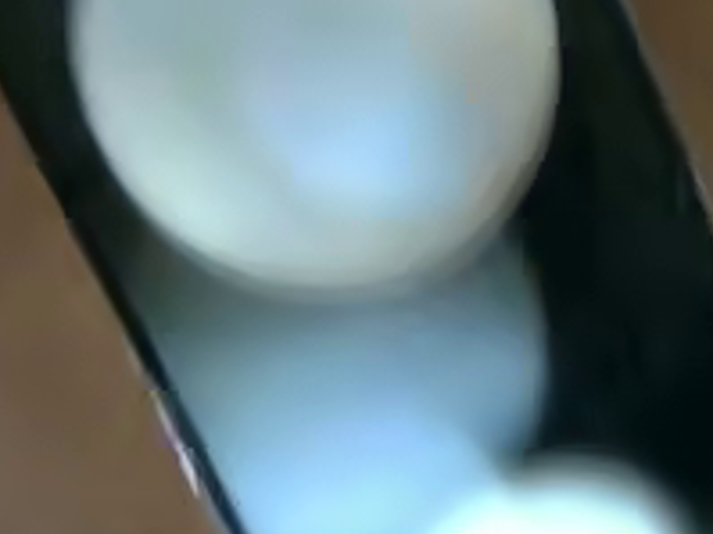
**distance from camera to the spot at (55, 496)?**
0.16 m

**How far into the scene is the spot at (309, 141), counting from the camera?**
0.14 m

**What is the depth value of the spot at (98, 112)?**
0.15 m

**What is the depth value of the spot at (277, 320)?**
0.15 m

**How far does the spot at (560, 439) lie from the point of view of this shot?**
0.15 m

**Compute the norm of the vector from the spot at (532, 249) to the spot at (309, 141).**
0.03 m

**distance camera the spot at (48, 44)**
0.15 m

